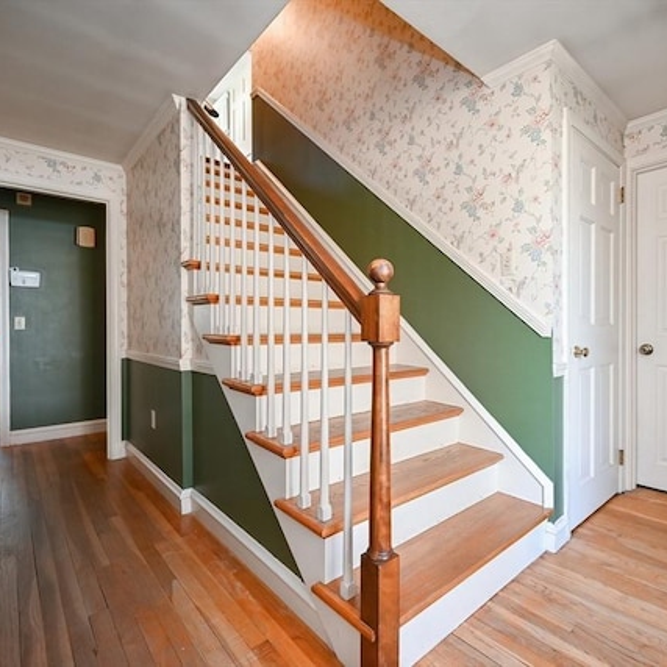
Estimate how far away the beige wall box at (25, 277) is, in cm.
347.5
